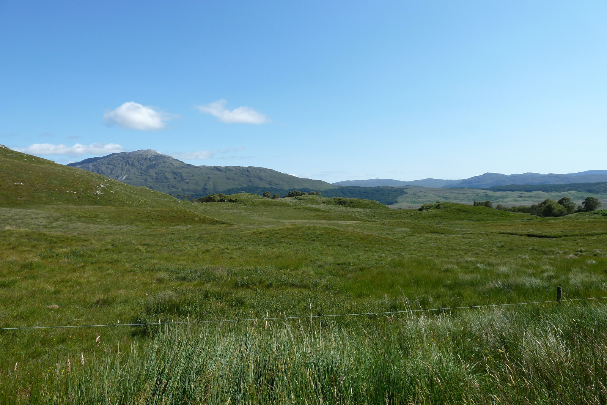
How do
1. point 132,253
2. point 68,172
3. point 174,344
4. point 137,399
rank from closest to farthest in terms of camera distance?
point 137,399
point 174,344
point 132,253
point 68,172

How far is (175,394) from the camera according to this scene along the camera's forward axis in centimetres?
261

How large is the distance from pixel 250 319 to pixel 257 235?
24.8 meters

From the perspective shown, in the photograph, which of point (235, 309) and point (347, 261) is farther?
point (347, 261)

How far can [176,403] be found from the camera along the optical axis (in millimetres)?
2576

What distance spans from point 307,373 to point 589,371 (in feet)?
9.12

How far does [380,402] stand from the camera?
97.2 inches

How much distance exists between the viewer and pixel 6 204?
45.7 metres

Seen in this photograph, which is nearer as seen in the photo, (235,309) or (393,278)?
(235,309)

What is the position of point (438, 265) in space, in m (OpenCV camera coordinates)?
(7.41, 3.47, 14.61)

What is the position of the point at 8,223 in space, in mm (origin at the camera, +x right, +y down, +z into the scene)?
(-33009, 2377, 29828)

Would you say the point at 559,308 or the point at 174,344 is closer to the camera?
the point at 174,344

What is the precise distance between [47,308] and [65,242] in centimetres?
1461

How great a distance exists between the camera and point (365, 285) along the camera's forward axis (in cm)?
1066

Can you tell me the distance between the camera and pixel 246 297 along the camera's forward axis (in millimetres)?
8562

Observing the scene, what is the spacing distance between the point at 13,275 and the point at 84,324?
5.73 meters

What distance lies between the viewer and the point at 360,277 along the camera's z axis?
40.8 ft

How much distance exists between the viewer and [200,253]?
18500mm

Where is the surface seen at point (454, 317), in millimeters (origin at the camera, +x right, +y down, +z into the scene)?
(3567, 2710, 6305)

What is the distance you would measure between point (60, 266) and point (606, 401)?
15828 mm

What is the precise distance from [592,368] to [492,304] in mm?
5298

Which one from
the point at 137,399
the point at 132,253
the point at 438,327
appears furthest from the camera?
the point at 132,253

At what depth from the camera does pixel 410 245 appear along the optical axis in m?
28.7
